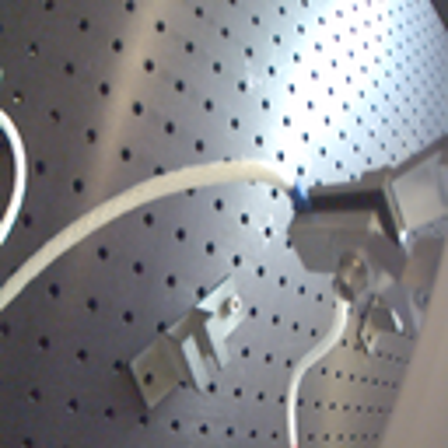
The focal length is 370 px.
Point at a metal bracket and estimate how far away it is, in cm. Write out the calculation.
Location: (176, 355)
Opposite edges: (144, 394), (239, 311)
Apparent size = sqrt((239 - 144)^2 + (394 - 311)^2) = 126 px
Real size: about 8.3 cm
Distance from the camera = focal length * real size / apparent size = 370 * 8.3 / 126 = 24.4 cm
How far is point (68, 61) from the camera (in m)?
0.20
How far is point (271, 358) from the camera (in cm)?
29.6
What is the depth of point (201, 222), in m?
0.26
